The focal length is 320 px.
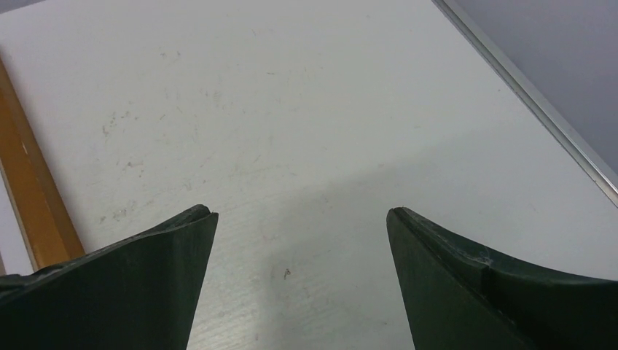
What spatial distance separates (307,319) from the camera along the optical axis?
19.7cm

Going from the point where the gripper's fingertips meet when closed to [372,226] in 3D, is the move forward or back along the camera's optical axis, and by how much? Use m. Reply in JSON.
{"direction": "forward", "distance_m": 0.071}

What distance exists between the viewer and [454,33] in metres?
0.30

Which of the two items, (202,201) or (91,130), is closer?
(202,201)

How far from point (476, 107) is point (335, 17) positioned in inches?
6.59

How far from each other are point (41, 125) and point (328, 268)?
29.8 cm

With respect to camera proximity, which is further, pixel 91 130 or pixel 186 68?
pixel 186 68

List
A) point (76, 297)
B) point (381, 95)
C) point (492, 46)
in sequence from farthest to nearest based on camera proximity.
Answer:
point (492, 46)
point (381, 95)
point (76, 297)

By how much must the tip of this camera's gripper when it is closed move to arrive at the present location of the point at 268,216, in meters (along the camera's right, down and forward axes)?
(-0.025, 0.013, 0.081)

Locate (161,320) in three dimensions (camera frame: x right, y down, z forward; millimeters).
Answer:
(-44, 44, 95)

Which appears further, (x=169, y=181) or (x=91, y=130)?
(x=91, y=130)

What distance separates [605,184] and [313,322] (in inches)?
8.92

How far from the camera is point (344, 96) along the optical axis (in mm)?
276

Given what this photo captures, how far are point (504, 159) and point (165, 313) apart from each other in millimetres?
242

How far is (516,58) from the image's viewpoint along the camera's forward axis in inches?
11.84

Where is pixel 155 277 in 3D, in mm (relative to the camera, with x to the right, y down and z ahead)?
(-44, 30, 91)

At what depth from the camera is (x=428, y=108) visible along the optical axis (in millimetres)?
263

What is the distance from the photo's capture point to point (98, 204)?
249 millimetres

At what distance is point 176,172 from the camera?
255 mm

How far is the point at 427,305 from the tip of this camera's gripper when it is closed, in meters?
0.07

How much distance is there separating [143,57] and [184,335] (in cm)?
30.5

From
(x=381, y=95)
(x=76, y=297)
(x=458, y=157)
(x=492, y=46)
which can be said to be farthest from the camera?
(x=492, y=46)

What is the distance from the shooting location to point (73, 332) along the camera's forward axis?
0.06 metres

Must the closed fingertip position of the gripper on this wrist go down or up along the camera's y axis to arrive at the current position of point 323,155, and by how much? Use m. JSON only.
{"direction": "up", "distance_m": 0.033}

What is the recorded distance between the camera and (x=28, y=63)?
0.34 metres

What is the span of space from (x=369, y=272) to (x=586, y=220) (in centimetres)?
14.9

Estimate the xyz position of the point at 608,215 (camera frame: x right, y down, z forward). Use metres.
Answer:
(0.202, 0.027, 0.209)
